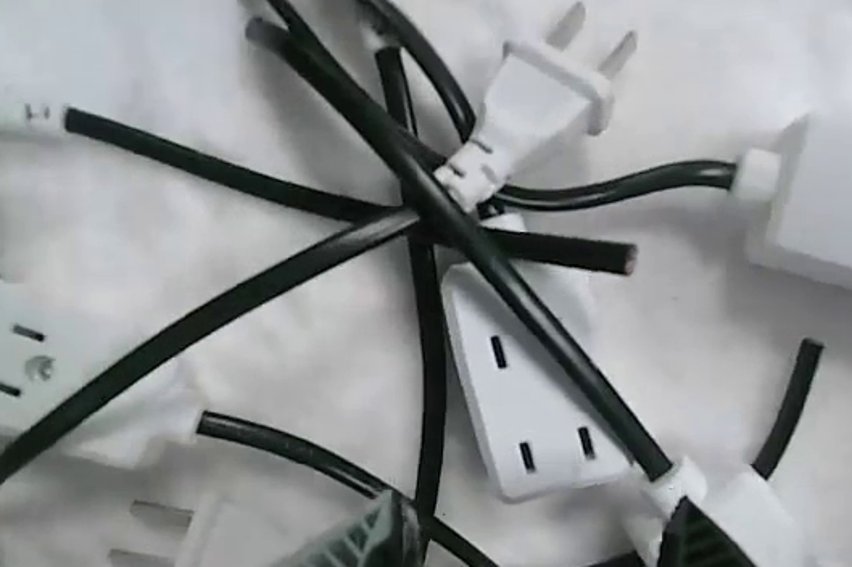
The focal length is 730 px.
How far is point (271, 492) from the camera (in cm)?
16.1
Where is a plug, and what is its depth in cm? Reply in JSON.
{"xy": [545, 100], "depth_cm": 13.5}
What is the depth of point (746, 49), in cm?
13.3
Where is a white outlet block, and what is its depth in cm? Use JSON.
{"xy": [545, 443], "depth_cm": 14.2}
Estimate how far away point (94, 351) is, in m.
0.141
